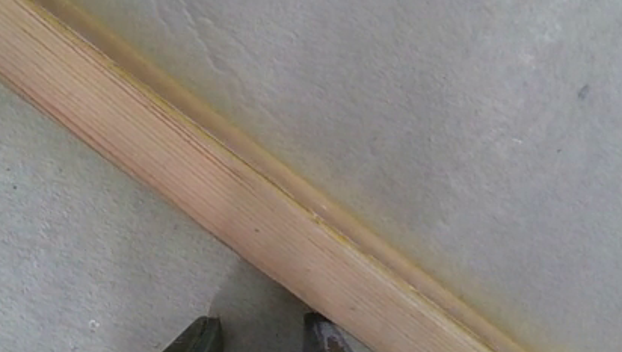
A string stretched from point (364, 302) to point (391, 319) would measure 0.8 cm.
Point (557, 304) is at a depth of 16.0 cm.
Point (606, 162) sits 15.7 cm from the camera.
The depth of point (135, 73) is 14.0 cm.
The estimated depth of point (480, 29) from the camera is 15.0 cm.
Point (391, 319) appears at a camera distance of 14.5 cm.
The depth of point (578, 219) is 15.8 cm.
